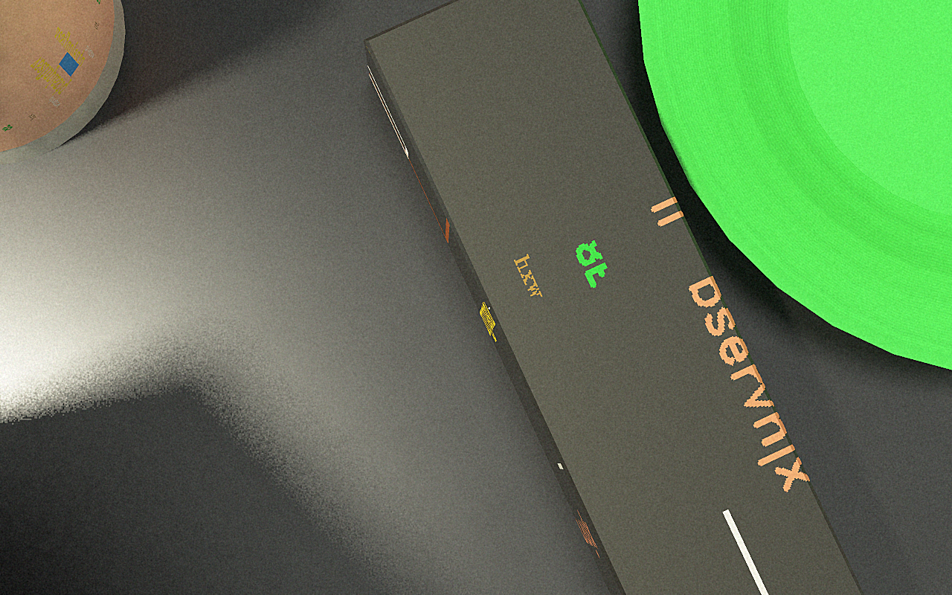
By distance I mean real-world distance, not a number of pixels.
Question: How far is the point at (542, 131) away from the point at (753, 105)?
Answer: 5.8 centimeters

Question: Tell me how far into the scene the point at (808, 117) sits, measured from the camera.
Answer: 41.9 centimeters

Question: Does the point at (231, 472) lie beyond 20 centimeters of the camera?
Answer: yes

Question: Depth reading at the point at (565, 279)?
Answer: 38.1 centimeters

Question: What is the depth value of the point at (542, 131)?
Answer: 38.4 centimeters

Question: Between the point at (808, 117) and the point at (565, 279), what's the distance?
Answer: 7.9 centimeters

